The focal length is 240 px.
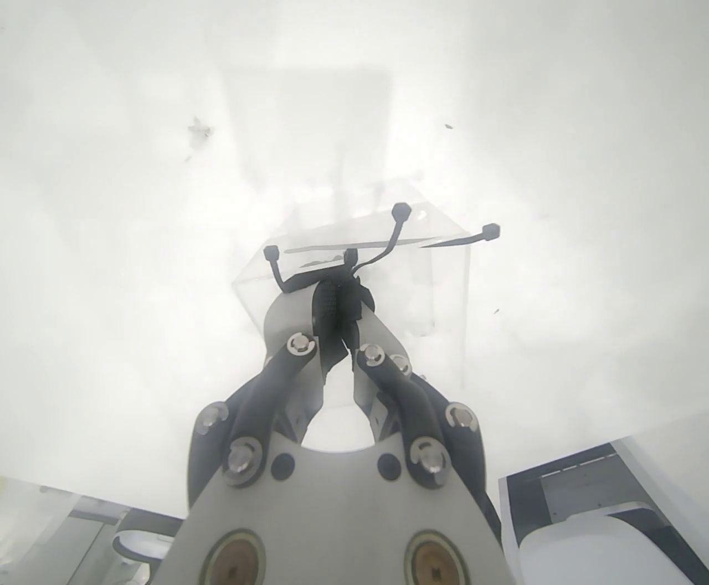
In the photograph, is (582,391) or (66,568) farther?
(66,568)

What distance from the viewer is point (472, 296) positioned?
15.3 cm

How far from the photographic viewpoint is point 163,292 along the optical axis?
0.158 metres

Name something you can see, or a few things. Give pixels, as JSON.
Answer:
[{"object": "black plastic zip ties", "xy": [399, 211]}]

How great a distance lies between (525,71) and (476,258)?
80 mm

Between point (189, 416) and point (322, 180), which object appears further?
point (189, 416)

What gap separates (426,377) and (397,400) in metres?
0.134

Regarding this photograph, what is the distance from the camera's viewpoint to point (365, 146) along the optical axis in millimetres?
111

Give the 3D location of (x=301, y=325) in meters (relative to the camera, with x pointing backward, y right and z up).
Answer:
(-0.104, -0.017, -0.015)

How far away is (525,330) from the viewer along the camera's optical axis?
16.6cm

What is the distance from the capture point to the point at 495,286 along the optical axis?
14.8 centimetres

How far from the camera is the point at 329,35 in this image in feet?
0.303

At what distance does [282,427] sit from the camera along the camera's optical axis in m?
0.074

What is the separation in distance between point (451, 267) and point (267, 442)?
12.6 cm

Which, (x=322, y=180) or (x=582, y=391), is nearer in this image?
(x=322, y=180)

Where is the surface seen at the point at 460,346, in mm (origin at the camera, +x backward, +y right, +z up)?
(-176, 85, -40)

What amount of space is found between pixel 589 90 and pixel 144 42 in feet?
0.577

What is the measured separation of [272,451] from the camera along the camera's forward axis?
0.063 meters
